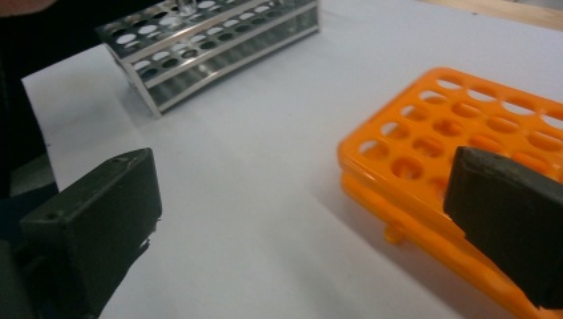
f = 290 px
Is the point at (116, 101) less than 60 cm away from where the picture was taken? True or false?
true
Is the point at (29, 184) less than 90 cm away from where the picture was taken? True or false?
false
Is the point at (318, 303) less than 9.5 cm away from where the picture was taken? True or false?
false
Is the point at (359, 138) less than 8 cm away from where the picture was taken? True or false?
false
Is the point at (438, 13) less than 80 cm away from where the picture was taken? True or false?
true
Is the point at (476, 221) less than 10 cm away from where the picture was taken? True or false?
true
